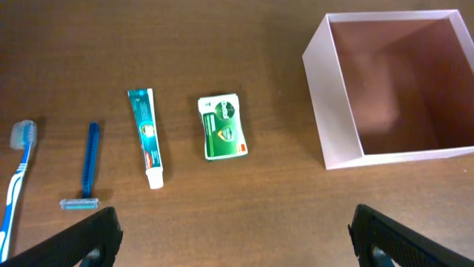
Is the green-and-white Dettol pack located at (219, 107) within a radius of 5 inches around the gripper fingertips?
No.
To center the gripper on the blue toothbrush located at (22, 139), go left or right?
Left.
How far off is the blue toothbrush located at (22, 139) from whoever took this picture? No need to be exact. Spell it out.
Twelve inches.
